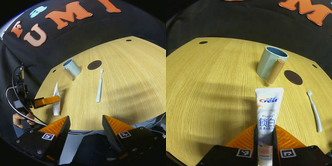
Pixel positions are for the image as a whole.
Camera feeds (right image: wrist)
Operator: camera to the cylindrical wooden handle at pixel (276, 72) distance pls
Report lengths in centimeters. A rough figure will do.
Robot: Close to 21 cm.
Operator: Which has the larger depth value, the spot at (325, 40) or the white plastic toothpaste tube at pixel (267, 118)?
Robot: The spot at (325, 40), by depth.
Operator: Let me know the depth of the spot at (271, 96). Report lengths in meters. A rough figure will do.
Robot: Its depth is about 0.12 m.
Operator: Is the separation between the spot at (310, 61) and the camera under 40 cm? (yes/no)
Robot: No.
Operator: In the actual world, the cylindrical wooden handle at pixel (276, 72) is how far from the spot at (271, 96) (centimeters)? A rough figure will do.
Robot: About 11 cm apart.
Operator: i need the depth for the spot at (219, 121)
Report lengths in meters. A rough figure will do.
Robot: I'd say 0.15 m.
